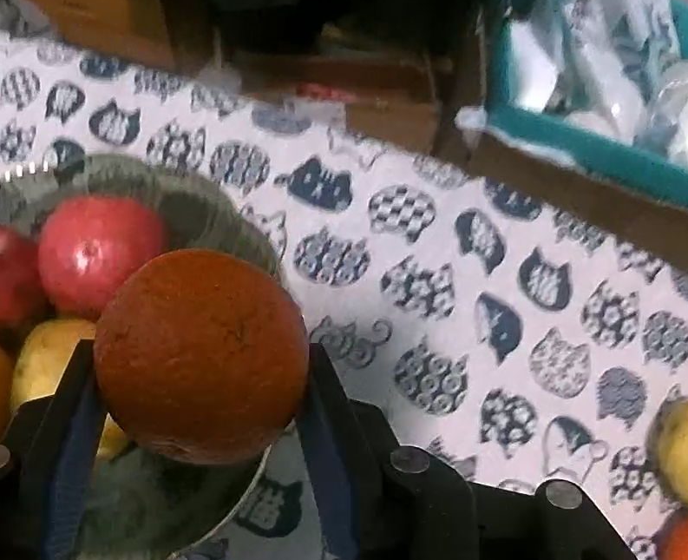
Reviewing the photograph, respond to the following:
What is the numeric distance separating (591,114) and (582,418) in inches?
11.94

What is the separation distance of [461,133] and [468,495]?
431mm

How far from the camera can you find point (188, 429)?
0.312 ft

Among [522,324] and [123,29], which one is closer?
[522,324]

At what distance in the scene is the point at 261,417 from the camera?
97 mm

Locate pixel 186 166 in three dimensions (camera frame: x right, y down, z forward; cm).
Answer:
(-10.2, -7.4, 33.2)

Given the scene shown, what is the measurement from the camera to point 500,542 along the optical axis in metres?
0.075

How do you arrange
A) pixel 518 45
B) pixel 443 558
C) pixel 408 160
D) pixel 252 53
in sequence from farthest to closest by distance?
pixel 252 53, pixel 518 45, pixel 408 160, pixel 443 558

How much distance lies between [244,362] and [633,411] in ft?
0.956

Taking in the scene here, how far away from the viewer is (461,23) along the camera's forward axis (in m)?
0.592

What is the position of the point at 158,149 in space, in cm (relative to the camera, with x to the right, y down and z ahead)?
(-12.3, -8.7, 33.5)

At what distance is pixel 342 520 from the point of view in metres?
0.079

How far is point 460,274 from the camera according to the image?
29.1 centimetres

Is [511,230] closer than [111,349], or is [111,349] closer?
[111,349]

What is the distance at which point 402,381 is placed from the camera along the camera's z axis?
0.266 meters

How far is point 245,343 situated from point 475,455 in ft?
0.684

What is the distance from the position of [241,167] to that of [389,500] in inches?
10.98

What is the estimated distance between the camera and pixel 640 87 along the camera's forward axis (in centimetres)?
44.2

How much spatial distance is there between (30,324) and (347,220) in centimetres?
19.0

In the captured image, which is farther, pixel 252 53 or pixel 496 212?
pixel 252 53

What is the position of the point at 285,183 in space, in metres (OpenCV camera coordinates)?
(-0.035, -0.058, 0.320)

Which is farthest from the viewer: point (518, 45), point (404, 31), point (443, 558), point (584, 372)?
point (404, 31)

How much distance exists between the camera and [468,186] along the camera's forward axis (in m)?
0.318
